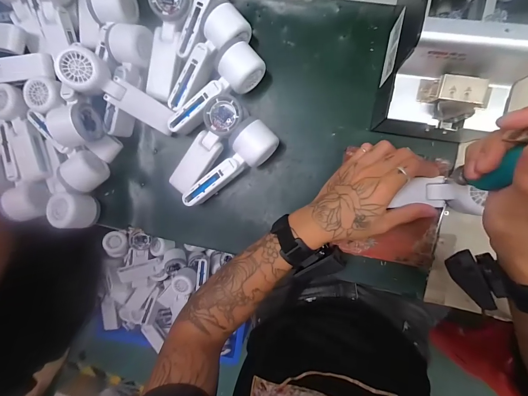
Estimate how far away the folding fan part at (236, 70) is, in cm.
40.8
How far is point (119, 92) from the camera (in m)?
0.382
